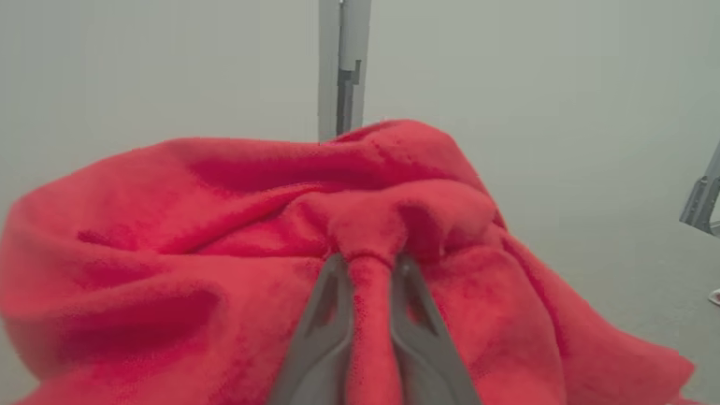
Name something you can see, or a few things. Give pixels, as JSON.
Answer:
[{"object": "red cloth", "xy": [154, 298]}]

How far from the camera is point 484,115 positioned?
79.3cm

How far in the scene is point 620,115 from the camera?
921 mm

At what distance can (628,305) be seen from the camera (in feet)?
1.250

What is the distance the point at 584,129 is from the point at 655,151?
9.99 inches

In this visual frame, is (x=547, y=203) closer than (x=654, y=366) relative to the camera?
No

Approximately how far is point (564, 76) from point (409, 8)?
34.0cm

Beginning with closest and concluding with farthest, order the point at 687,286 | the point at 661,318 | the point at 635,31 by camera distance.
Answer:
1. the point at 661,318
2. the point at 687,286
3. the point at 635,31

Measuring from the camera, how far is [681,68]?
933mm

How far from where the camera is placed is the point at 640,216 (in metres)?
0.587

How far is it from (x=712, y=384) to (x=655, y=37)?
79.5cm

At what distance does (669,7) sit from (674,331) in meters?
0.765

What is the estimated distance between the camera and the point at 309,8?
60.9 cm

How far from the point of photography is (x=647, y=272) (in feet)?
1.439

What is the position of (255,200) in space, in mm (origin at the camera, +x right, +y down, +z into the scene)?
(-29, 0, 129)

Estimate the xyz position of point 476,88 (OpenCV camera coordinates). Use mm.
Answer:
(193, -188, 764)

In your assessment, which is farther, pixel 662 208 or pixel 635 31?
pixel 662 208

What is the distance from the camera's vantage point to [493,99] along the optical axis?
787 mm
